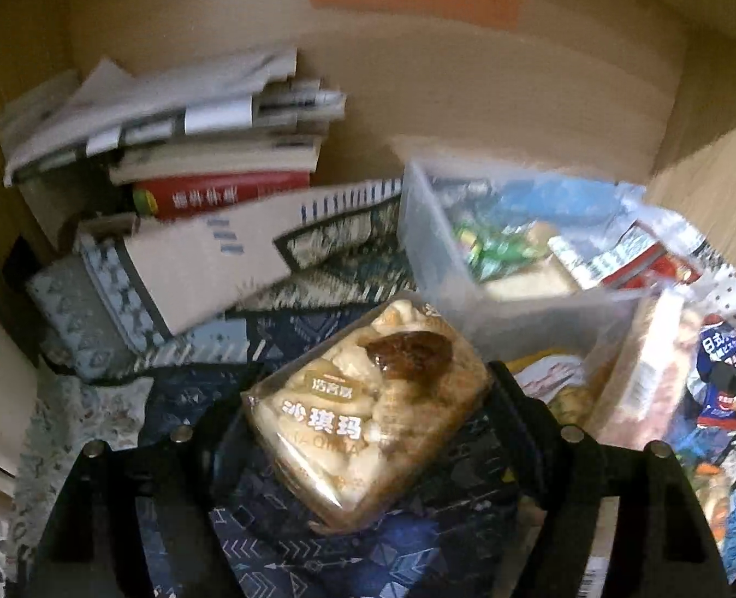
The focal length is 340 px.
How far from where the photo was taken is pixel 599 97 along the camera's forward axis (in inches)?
11.19

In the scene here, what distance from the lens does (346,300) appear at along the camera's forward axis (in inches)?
9.03

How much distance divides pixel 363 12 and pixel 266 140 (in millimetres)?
158

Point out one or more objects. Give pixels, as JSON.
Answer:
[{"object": "clear-wrapped sachima cake", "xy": [367, 412]}]

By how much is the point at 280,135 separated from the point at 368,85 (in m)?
0.13

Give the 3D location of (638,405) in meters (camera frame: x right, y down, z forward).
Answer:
(0.114, 0.048, 0.103)

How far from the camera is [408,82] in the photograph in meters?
0.28

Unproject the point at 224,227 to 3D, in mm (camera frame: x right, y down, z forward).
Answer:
(-91, -44, 196)

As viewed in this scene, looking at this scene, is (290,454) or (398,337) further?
(398,337)

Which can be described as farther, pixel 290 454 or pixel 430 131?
pixel 430 131

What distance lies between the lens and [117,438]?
0.458 feet

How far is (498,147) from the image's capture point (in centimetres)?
33.4

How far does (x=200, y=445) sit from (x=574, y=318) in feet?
0.57

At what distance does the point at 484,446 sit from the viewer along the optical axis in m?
0.16

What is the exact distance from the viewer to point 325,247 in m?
0.22

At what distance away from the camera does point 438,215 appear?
18.2 centimetres

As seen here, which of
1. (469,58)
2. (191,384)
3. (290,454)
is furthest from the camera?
(469,58)

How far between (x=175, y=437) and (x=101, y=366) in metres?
0.16
